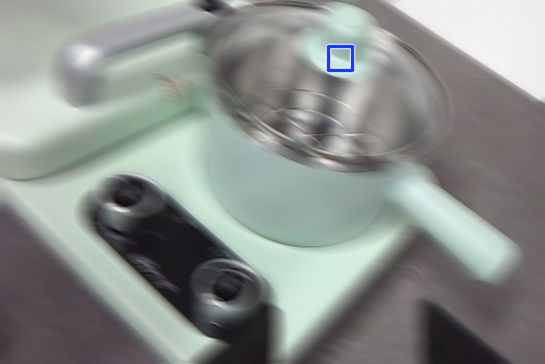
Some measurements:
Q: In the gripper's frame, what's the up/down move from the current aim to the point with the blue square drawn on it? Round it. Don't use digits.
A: Up four centimetres.
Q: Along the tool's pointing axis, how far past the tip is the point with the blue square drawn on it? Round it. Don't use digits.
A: Twenty-one centimetres.
